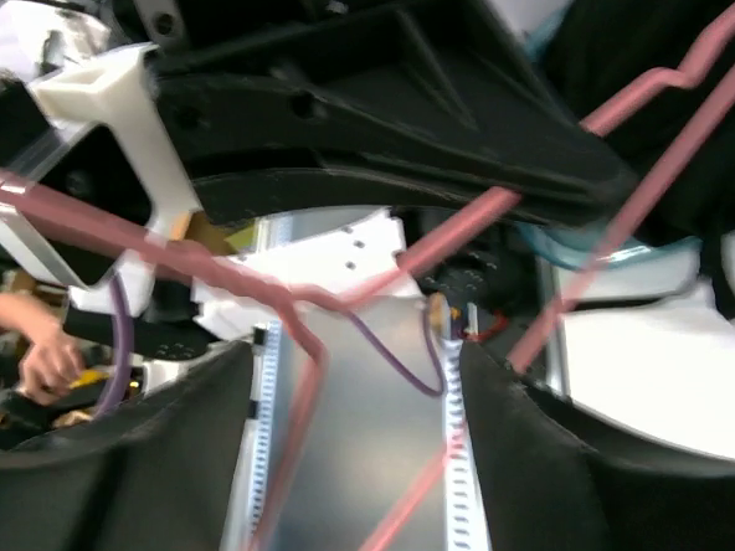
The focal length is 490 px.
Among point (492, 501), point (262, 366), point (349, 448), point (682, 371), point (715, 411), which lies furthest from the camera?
point (262, 366)

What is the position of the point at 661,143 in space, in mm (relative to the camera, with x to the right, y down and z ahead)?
(175, -79, 288)

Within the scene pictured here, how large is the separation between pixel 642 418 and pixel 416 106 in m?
0.339

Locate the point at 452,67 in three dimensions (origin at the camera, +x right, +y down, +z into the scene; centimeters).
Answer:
(2.5, -6.1, 14.4)

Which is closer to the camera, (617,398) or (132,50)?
(132,50)

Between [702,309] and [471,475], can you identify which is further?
[471,475]

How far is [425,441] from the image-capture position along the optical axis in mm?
513

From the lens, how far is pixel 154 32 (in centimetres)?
13.3

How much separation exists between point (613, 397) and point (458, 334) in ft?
0.553

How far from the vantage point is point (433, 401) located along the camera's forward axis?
52.0 centimetres

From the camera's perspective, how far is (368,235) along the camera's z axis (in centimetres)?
40.1

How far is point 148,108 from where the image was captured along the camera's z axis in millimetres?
154

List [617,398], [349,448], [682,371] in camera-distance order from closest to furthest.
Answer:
1. [682,371]
2. [617,398]
3. [349,448]

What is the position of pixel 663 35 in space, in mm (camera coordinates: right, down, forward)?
(184, -149, 301)

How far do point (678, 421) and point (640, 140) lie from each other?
20.1 cm

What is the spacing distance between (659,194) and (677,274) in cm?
12.8

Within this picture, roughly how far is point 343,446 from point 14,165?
1.768 ft

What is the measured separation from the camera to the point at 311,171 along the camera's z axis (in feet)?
0.478

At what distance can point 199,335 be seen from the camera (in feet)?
1.408

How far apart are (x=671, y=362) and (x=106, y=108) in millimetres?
390

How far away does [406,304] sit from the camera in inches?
23.35

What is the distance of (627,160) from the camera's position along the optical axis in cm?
30.6

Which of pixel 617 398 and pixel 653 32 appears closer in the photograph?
pixel 653 32
